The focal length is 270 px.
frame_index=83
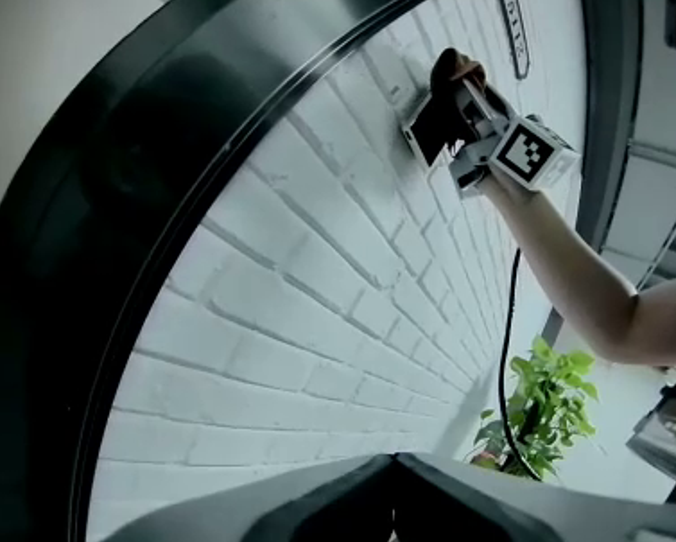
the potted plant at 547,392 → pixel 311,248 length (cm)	139.6
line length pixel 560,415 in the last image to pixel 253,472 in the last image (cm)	141.5
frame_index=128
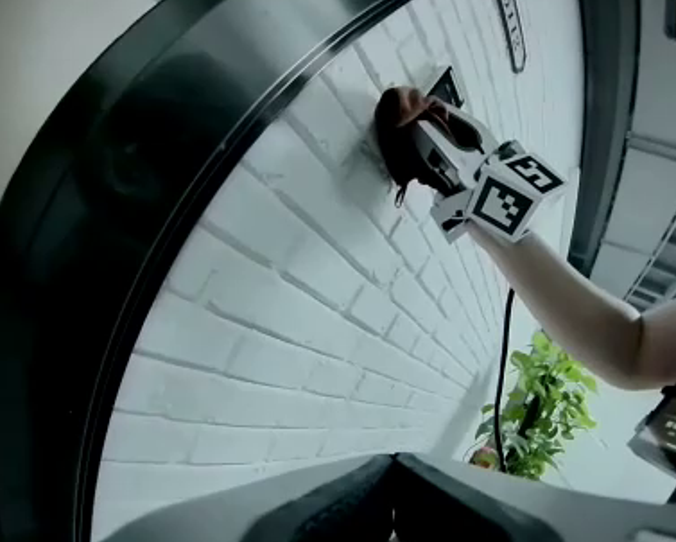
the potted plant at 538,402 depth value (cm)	101.7
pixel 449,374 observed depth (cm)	77.7
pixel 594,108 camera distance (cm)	149.0
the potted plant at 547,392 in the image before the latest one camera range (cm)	99.4
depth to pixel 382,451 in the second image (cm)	59.6
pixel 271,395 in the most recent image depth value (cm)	33.1
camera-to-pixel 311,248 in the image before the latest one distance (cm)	32.1
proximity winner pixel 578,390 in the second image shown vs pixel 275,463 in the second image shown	pixel 275,463 in the second image shown
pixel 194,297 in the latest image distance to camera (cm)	24.9
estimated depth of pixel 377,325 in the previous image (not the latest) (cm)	44.0
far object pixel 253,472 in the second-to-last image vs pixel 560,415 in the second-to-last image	pixel 560,415 in the second-to-last image
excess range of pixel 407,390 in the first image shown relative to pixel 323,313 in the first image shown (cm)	23.0
